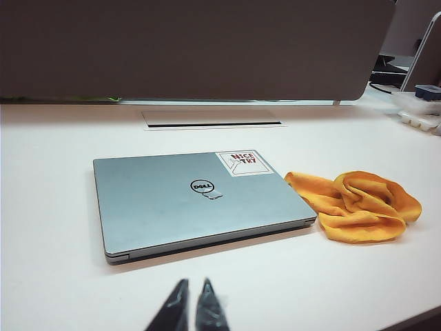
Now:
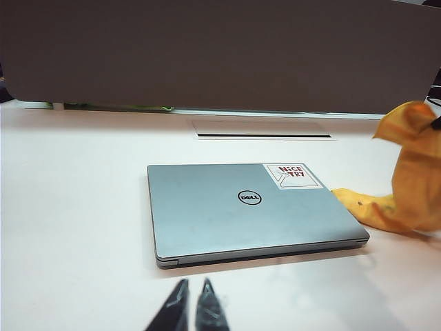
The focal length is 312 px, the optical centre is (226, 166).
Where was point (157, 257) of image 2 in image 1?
[106, 253]
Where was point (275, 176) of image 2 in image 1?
[227, 164]
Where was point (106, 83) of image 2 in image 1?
[44, 74]
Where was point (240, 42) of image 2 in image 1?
[187, 29]
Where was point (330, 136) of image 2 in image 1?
[281, 122]
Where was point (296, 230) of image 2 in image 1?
[248, 215]
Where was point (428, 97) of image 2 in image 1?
[370, 83]
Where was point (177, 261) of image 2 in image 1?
[128, 256]
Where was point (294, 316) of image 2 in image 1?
[247, 297]
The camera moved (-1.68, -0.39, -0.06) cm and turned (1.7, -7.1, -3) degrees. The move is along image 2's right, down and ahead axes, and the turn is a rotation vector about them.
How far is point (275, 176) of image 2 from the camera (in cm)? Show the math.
In image 1: (227, 164)
Lens distortion: small
With the camera's turn undone = (227, 164) rotated by (-1.7, 7.1, 3) degrees = (266, 174)
Shift in x = 266 - 275 = -9 px, too small to triangulate
Depth ≈ 59.4 cm
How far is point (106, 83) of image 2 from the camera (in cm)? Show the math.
In image 1: (44, 74)
Lens distortion: small
With the camera's turn undone = (44, 74) rotated by (-1.7, 7.1, 3) degrees = (98, 81)
Shift in x = 98 - 106 = -8 px, too small to triangulate
Depth ≈ 75.4 cm
